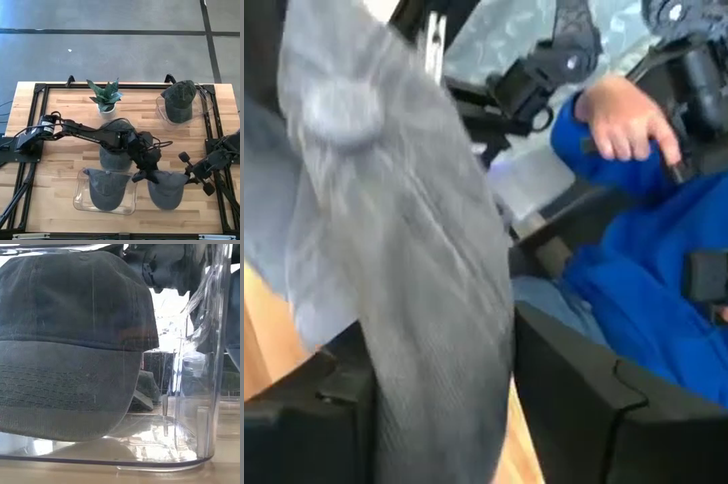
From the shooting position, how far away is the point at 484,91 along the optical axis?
1.969ft

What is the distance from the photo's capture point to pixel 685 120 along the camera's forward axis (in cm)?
55.8

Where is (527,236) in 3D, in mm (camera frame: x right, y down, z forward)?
(91, -14, 1039)

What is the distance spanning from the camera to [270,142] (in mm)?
133

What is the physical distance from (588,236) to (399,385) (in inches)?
34.89

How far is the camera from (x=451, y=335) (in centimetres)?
8.5

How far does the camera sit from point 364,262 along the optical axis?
0.08m

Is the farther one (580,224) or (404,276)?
(580,224)

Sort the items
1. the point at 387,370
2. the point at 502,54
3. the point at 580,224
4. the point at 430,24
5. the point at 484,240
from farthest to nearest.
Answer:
the point at 502,54
the point at 580,224
the point at 430,24
the point at 484,240
the point at 387,370

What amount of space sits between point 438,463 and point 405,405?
1.4cm

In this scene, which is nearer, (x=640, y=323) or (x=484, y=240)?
(x=484, y=240)

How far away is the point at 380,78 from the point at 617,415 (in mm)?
79

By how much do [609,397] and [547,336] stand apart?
2.2 cm

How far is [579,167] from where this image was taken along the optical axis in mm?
852

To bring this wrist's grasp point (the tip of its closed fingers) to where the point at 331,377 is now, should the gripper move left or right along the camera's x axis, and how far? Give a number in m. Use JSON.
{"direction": "left", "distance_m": 0.018}

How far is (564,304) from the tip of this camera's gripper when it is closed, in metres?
0.63

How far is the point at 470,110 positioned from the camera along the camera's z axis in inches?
21.86

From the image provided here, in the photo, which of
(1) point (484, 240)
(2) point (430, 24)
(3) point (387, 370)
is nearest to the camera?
(3) point (387, 370)

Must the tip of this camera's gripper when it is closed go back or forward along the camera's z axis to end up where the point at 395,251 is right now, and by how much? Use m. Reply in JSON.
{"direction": "back", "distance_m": 0.025}

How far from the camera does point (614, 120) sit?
1.887 feet

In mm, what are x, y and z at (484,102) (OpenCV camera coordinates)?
(-4, -188, 596)

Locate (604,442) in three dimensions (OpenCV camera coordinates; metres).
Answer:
(0.017, 0.030, 0.066)

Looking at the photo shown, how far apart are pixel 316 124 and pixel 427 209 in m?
0.03

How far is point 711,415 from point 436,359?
1.86 inches

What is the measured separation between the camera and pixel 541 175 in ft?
2.46

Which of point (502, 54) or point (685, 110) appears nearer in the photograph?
point (685, 110)

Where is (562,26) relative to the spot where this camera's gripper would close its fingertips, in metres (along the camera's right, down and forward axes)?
(0.095, -0.281, 0.433)
